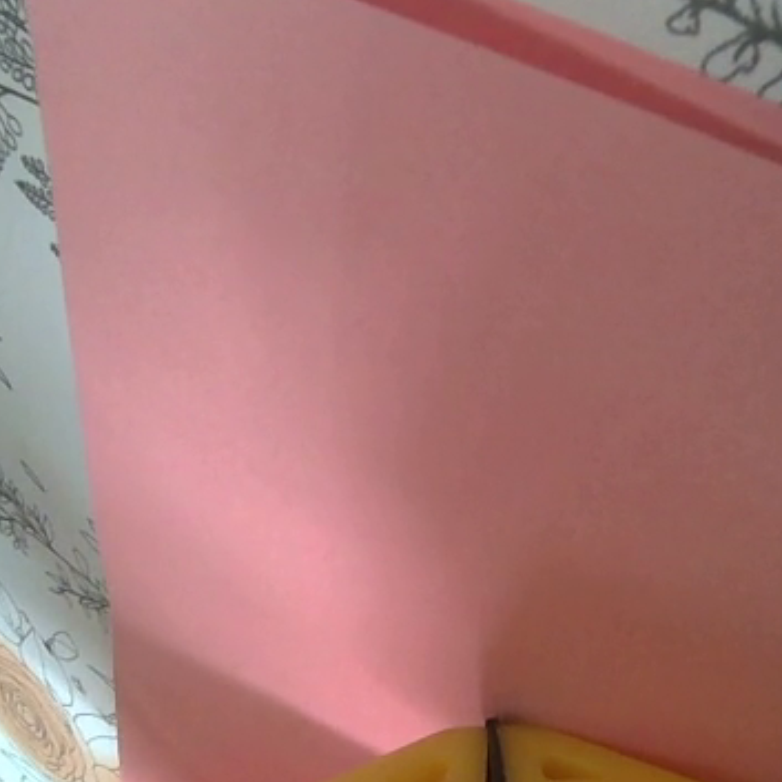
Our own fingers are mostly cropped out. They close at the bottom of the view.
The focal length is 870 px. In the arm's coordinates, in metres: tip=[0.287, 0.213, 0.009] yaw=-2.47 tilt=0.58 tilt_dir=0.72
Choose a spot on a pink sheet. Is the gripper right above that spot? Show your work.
Pink sheet: at (534, 379)
Where the gripper would land: (498, 761)
Error right in the image ≈ 0.005 m
Error up in the image ≈ 0.047 m
Image right, in the arm's axes = (cos(yaw), sin(yaw)) = (cos(-2.47), sin(-2.47)) = (-0.783, -0.622)
Image up, in the arm's axes = (-sin(yaw), cos(yaw)) = (0.622, -0.783)
Move = error right × image right + error up × image up = 0.005 × (-0.783, -0.622) + 0.047 × (0.622, -0.783) = (0.025, -0.040) m
Goal = tip + move = (0.287, 0.213) + (0.025, -0.040) = (0.312, 0.173) m
Distance to move = √(0.025² + (-0.040)²) = 0.047 m
Lined up (within 0.02 m)? 0.047 ≥ 0.02, so no
